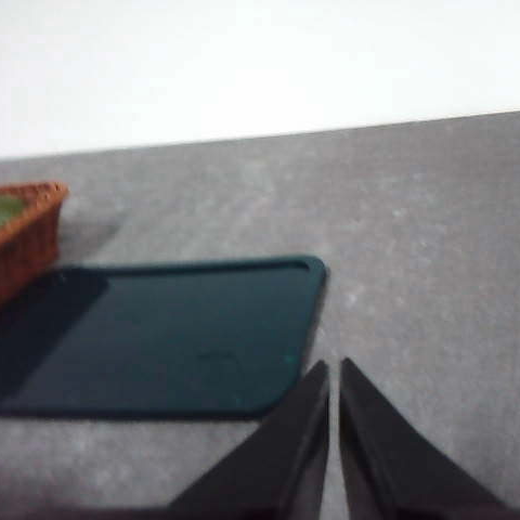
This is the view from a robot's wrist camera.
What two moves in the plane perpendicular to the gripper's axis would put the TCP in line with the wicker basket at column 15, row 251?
0.268 meters to the left, then 0.073 meters down
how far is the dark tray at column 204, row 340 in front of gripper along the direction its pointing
0.191 meters
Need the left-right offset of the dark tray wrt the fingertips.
0.089 meters to the left
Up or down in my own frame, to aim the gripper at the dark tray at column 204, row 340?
down
